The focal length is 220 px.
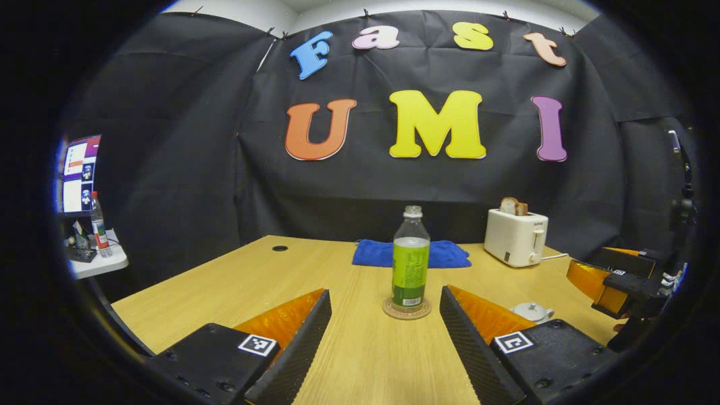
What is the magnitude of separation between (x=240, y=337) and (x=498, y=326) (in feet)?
0.42

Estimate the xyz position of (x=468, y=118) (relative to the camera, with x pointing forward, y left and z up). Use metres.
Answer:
(0.618, -0.368, 0.335)

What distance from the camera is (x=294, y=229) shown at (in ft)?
2.58

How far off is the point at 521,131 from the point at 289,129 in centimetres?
87.3

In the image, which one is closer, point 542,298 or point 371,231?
point 542,298

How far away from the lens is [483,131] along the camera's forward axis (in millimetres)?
610

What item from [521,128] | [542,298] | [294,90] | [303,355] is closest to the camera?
[303,355]

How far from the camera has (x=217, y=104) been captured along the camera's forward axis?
0.64 m

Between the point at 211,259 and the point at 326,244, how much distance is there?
50.0 centimetres

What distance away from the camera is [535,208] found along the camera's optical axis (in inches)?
23.37

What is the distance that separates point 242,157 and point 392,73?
2.312 feet

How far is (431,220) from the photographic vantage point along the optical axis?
67.7cm

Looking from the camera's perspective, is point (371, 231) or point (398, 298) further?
point (371, 231)

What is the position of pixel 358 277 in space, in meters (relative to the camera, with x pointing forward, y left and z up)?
(0.465, 0.007, -0.197)

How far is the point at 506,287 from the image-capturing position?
1.123ft

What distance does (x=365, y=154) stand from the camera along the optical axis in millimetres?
702

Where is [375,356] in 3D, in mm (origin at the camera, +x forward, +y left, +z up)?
(211, -13, -230)

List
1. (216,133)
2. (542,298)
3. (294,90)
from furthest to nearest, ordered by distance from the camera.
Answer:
(294,90)
(216,133)
(542,298)

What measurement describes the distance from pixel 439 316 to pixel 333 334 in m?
0.17

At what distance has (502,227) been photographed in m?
0.49

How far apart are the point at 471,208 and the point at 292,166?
65.8 centimetres

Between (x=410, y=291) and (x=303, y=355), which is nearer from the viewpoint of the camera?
(x=303, y=355)

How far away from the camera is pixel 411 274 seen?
1.002ft
